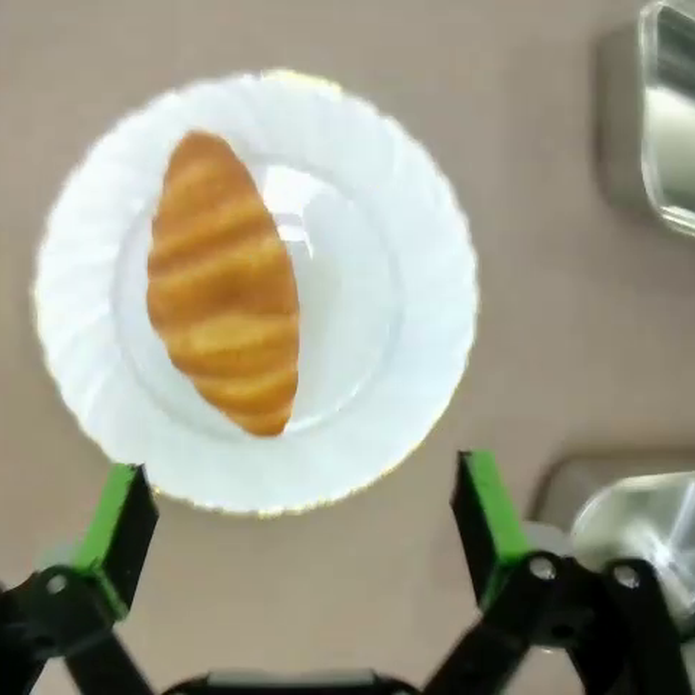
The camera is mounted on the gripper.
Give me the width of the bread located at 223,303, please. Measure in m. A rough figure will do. 0.07 m
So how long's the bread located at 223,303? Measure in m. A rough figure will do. 0.12 m
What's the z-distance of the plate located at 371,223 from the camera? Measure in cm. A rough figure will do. 25 cm
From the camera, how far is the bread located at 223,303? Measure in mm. 215 mm
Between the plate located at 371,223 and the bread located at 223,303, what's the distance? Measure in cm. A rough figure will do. 9 cm
